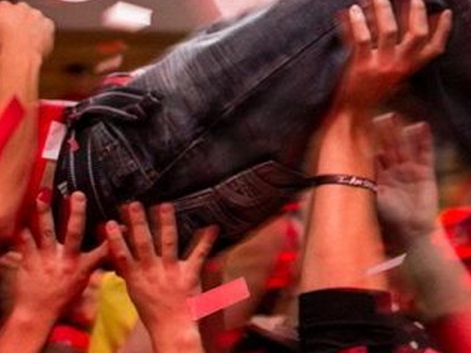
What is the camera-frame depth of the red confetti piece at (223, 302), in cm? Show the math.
Edge pixels: (190, 310), (248, 286)
Actual size parallel to the image plane ≈ 8.7 cm
Size in the image = sqrt((248 - 190)^2 + (310 - 286)^2) = 63 px
Focal length ≈ 1640 px
Distance from the camera = focal length * actual size / size in the image = 1640 * 8.7 / 63 = 226.5 cm
